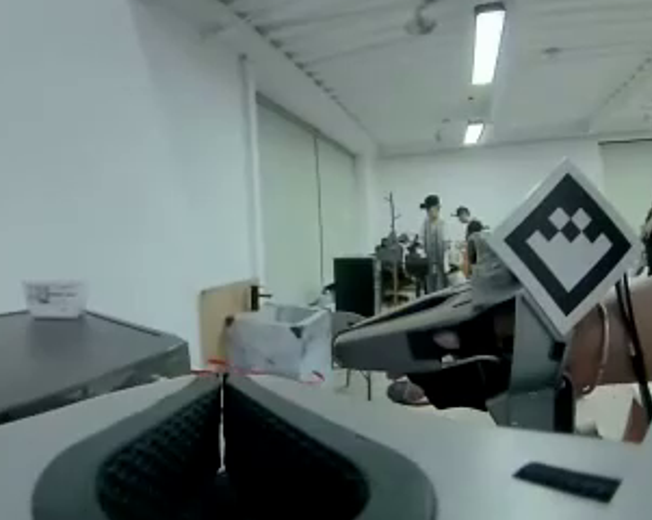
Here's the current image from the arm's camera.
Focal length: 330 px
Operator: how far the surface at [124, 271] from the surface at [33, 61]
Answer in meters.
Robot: The real-world distance between the surface at [124, 271] and the surface at [33, 61] is approximately 1.040 m.
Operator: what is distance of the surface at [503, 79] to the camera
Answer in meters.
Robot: The depth of the surface at [503, 79] is 3.943 m.
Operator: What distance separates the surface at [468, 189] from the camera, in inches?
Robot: The surface at [468, 189] lies at roughly 213.9 in from the camera.
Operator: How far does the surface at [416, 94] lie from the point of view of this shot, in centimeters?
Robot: The range from the camera to the surface at [416, 94] is 455.5 cm.
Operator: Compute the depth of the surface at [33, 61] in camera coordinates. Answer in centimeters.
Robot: The distance from the camera to the surface at [33, 61] is 77.4 cm.
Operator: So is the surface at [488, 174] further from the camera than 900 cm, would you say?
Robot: No
